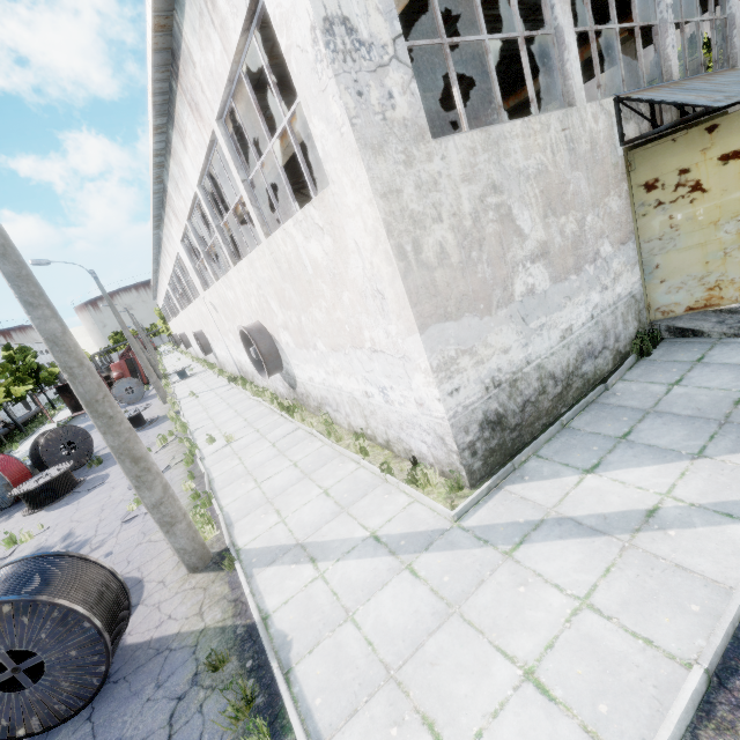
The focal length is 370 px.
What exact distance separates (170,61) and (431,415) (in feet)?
33.5

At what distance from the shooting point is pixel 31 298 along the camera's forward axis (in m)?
5.50

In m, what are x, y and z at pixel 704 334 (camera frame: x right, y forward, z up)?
(7.41, 8.19, 0.78)

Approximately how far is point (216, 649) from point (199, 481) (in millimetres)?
6250

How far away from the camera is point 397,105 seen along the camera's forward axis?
5.03m

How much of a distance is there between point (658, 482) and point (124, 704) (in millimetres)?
7811

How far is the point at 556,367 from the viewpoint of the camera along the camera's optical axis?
729 centimetres

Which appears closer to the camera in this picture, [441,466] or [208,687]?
[208,687]

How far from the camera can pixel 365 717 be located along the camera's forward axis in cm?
378

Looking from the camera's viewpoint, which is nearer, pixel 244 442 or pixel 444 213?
pixel 444 213

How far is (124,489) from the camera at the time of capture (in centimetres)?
1229

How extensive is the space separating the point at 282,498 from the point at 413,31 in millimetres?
14488

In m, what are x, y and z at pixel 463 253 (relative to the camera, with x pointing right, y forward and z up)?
(1.47, 5.83, 1.83)

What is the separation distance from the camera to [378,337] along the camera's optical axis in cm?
656

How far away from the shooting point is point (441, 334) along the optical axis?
5734 millimetres

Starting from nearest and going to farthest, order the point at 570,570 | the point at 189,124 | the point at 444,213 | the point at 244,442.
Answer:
the point at 570,570, the point at 444,213, the point at 189,124, the point at 244,442

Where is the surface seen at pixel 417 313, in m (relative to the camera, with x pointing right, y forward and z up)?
(0.71, 5.48, 0.83)

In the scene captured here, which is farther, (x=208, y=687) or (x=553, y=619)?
(x=208, y=687)

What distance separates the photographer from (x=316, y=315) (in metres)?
8.45

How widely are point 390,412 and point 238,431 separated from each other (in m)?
8.05

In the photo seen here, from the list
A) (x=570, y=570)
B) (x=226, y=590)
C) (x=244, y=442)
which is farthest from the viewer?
(x=244, y=442)

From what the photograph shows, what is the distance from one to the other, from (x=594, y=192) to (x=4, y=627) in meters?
11.6

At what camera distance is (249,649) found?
16.4 feet
